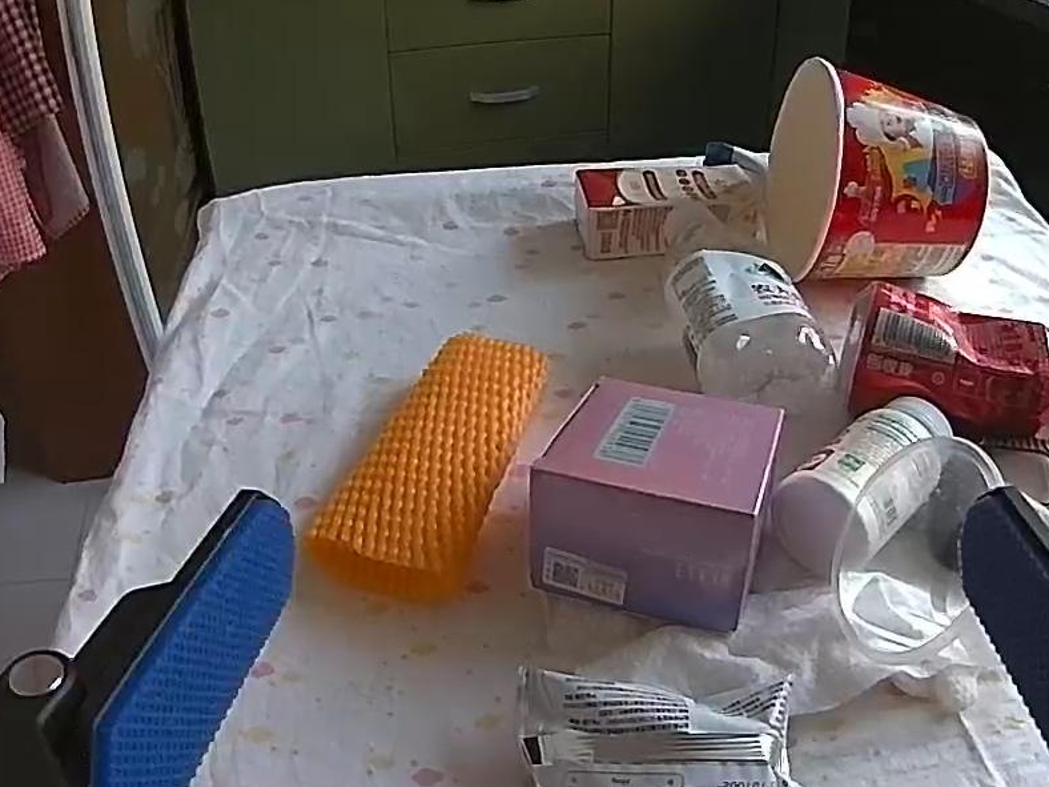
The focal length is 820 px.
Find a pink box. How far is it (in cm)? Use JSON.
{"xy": [655, 500], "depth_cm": 25.6}
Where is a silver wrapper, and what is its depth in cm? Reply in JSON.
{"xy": [655, 753], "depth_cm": 21.0}
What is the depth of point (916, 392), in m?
0.345
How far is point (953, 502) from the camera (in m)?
0.312
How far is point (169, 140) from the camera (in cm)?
130.8
